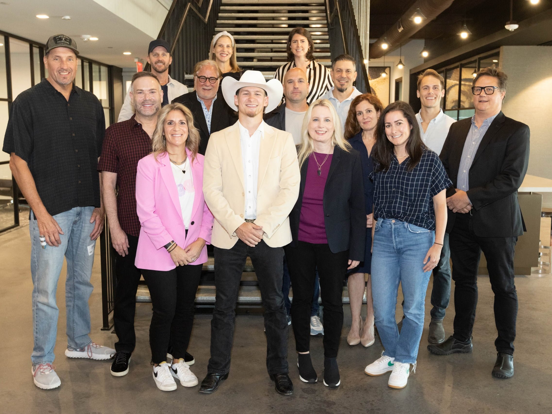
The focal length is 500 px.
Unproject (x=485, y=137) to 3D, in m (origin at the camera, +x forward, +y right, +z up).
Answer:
(3.18, 1.33, 0.44)

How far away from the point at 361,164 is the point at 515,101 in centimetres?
840

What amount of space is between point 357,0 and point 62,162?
629cm

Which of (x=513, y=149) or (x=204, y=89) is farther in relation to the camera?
(x=204, y=89)

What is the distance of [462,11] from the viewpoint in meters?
12.1

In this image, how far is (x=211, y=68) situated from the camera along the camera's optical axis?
3730 millimetres

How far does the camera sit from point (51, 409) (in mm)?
2800

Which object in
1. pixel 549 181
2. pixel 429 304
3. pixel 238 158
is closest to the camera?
pixel 238 158

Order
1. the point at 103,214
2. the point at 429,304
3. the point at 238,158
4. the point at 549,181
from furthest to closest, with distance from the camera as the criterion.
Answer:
the point at 549,181 > the point at 429,304 > the point at 103,214 > the point at 238,158

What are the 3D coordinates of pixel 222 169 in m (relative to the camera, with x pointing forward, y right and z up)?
(2.89, -0.31, 0.21)

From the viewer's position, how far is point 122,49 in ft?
31.8

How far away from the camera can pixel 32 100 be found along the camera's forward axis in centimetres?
298

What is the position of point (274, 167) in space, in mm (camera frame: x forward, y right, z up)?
(2858, -8, 224)

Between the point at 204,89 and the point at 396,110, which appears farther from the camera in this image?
the point at 204,89

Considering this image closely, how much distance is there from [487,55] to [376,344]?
364 inches

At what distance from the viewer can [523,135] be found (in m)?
3.08

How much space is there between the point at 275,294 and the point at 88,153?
1.48 m

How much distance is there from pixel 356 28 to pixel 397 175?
3371 mm

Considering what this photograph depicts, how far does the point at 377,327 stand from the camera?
3239 millimetres

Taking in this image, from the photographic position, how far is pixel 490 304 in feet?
15.0

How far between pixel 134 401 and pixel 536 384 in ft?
7.91

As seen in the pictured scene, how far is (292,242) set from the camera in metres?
2.98

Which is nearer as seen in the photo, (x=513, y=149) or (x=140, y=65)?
(x=513, y=149)
